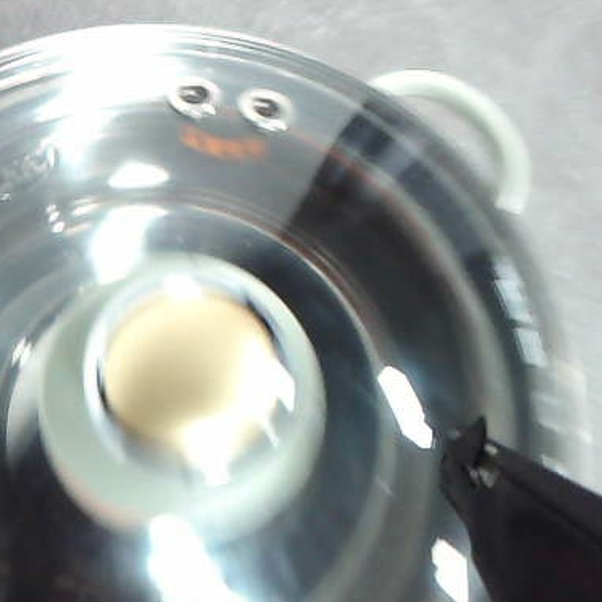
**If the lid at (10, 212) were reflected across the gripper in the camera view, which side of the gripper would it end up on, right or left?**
right

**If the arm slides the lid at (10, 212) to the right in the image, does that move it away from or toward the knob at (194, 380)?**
toward

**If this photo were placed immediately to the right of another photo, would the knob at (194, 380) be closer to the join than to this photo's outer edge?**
yes

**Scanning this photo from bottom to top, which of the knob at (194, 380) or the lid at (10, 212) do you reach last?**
the lid

